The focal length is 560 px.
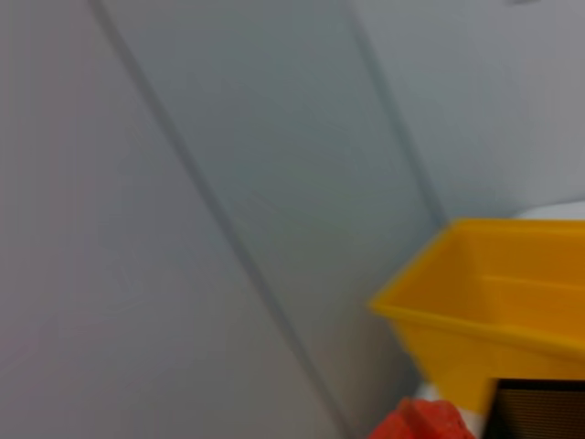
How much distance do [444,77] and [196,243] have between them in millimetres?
450

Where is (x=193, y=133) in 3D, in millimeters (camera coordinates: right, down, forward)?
(-71, -68, 432)

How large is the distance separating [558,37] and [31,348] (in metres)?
0.609

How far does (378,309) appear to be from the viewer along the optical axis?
0.467 metres

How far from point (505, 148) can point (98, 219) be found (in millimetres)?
551

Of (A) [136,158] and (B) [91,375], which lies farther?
(A) [136,158]

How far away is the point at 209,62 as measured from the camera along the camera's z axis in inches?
18.31

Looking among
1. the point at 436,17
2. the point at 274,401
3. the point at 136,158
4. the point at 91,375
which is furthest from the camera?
the point at 436,17

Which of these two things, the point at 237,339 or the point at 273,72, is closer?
the point at 237,339

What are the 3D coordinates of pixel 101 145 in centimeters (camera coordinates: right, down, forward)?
(-12.1, -5.0, 36.7)

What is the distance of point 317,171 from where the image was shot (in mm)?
543

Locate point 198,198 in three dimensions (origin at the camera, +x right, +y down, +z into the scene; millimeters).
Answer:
(-65, -17, 418)

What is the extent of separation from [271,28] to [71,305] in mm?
340

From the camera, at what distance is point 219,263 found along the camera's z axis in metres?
0.420

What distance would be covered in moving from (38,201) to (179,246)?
0.330 ft

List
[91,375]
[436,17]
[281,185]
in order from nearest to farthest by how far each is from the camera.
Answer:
[91,375] → [281,185] → [436,17]

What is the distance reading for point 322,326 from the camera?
0.495 metres

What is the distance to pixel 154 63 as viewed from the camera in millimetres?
420

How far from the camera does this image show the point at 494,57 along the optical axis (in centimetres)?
66.8

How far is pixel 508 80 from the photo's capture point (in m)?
0.675

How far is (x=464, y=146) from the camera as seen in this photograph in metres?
0.745

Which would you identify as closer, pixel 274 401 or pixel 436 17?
pixel 274 401

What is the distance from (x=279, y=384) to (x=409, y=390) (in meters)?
0.192
